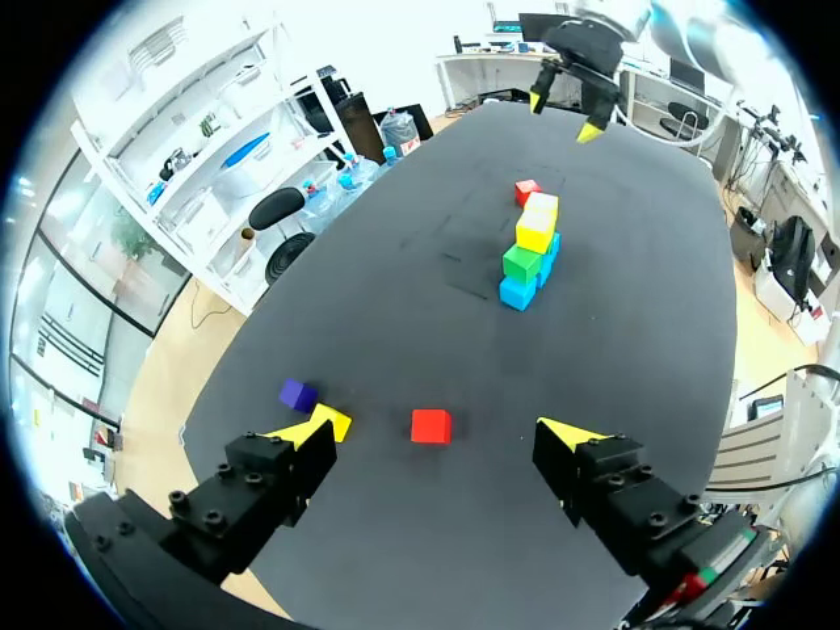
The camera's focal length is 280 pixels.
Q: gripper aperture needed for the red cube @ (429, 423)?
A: 0.034 m
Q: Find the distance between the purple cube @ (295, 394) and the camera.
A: 0.279 m
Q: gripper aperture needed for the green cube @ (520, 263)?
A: 0.037 m
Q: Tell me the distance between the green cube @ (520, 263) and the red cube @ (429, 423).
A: 0.173 m
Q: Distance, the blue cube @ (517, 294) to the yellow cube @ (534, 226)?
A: 0.074 m
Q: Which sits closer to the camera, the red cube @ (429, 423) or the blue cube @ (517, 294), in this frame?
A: The red cube
